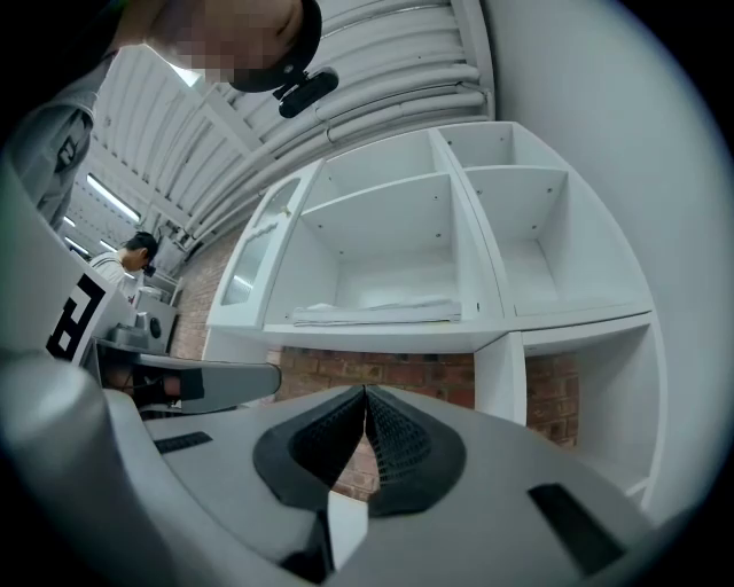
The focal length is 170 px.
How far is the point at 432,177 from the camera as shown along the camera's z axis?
30.9 cm

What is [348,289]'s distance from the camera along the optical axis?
587mm

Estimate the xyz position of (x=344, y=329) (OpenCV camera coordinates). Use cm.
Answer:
(-3.4, 4.6, 24.6)

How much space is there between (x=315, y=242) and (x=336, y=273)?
0.463ft

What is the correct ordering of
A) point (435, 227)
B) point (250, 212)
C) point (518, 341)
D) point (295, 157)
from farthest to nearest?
1. point (250, 212)
2. point (295, 157)
3. point (435, 227)
4. point (518, 341)

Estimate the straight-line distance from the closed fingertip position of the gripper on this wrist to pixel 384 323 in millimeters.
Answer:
125

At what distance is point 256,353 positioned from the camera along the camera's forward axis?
559 mm

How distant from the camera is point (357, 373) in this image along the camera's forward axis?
0.533 meters

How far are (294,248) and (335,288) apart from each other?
0.711ft

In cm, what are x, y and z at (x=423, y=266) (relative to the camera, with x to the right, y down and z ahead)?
(17.3, -9.8, 51.2)

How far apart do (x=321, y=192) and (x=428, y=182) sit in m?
0.385

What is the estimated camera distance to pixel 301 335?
295mm

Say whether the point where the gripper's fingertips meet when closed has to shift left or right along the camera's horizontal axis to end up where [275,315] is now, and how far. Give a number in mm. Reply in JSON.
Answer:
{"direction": "left", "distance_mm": 197}

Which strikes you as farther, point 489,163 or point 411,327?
point 489,163

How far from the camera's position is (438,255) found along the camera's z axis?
19.94 inches

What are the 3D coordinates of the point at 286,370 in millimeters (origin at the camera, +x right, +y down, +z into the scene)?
(-335, 299, 636)

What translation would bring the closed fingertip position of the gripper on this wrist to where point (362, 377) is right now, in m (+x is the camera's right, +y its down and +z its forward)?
(-0.009, 0.202, 0.414)

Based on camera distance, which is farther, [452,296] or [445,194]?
[452,296]

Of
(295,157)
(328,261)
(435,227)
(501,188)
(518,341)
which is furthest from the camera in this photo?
(295,157)

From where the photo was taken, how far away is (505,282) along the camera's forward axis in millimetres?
184

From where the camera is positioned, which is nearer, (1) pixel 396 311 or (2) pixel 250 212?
(1) pixel 396 311

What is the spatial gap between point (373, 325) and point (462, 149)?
676 mm

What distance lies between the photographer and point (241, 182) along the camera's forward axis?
1.216 metres

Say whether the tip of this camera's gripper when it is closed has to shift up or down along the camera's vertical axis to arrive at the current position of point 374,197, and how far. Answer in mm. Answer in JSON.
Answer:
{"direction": "up", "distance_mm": 292}

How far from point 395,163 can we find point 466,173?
0.367m

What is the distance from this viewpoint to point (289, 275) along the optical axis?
1.314ft

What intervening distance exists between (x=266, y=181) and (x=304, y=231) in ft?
4.298
